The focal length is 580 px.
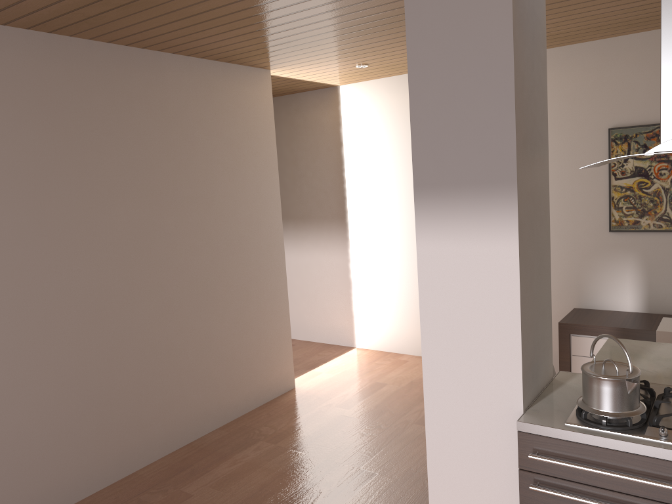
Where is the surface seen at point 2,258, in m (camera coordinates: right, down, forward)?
(-1.76, 0.04, 3.06)

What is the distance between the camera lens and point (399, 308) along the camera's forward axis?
19.0 feet

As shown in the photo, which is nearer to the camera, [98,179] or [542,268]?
[542,268]

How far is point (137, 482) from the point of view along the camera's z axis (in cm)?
363

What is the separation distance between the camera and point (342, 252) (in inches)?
240

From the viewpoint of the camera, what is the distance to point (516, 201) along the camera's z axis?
2019 millimetres

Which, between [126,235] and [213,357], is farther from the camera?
[213,357]

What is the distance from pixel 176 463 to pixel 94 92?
7.90ft

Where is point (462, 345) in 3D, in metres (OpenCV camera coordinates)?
(0.48, 0.36, 2.21)

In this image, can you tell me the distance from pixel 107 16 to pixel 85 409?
223cm

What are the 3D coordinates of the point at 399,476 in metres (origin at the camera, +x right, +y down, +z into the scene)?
(0.38, 1.34, 3.48)

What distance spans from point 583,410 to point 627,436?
16 cm

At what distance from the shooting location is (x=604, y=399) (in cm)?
195

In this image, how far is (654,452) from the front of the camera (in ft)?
5.92

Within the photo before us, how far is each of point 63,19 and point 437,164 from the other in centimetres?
216

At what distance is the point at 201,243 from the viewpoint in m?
4.18

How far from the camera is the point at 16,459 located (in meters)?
3.14

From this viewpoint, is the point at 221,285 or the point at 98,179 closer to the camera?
the point at 98,179

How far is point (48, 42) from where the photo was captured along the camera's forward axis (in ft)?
10.7

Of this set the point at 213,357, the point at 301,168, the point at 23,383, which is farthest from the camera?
the point at 301,168

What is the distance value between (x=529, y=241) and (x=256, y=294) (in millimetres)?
2888

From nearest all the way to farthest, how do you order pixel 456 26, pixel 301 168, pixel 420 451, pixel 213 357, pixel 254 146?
pixel 456 26 < pixel 420 451 < pixel 213 357 < pixel 254 146 < pixel 301 168

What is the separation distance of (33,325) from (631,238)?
4187 mm
